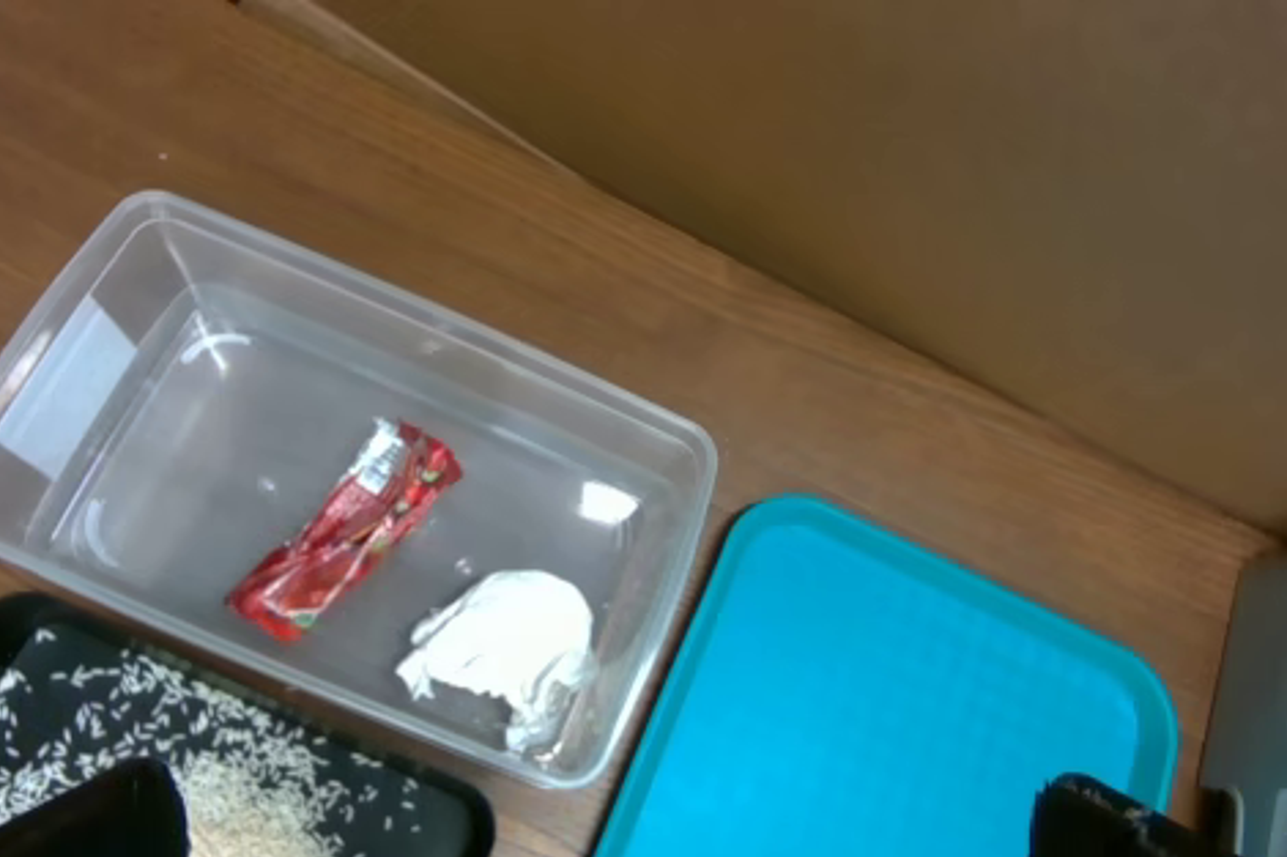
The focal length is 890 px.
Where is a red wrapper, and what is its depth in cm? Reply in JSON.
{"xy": [403, 469], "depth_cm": 47.8}
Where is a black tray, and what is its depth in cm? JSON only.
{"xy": [417, 830], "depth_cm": 46.1}
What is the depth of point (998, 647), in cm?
54.9
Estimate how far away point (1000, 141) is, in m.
0.433
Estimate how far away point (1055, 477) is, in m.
0.598
